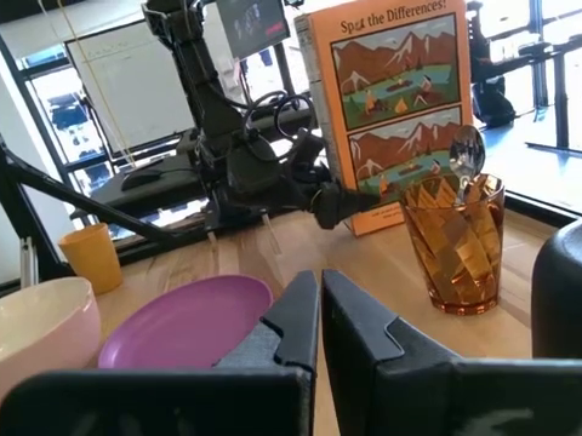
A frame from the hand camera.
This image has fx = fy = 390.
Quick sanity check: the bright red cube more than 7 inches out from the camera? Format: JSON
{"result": null}
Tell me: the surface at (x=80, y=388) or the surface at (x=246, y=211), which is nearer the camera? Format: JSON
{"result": "surface at (x=80, y=388)"}
